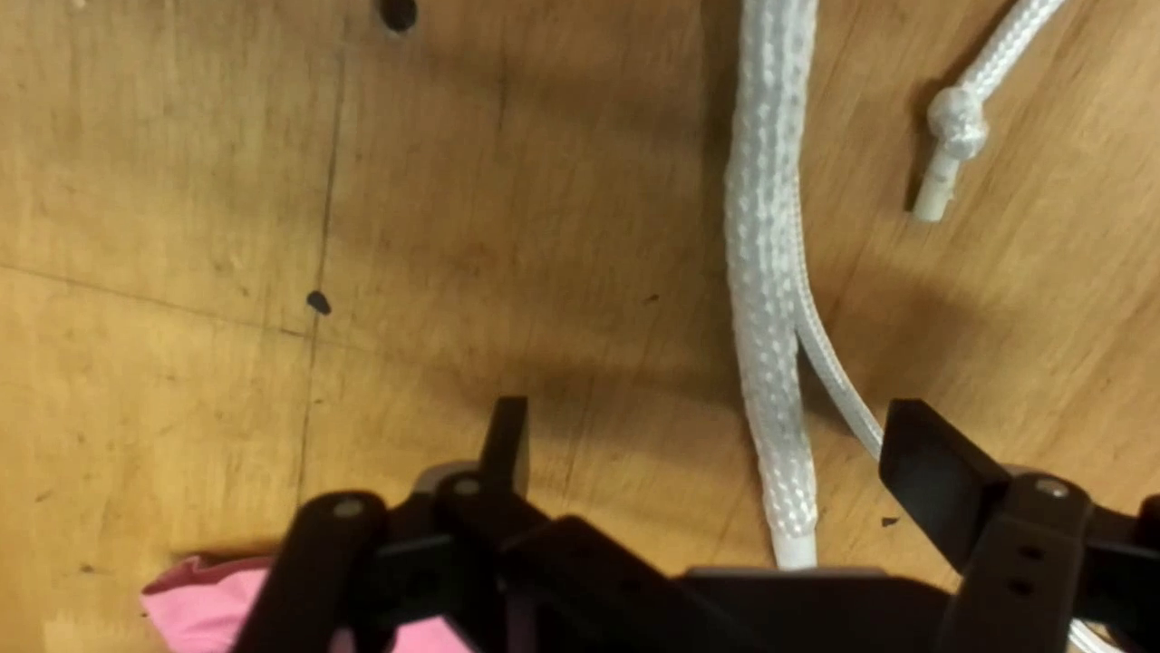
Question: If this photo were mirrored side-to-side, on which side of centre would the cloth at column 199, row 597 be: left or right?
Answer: Right.

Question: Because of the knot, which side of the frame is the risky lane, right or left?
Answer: Right.

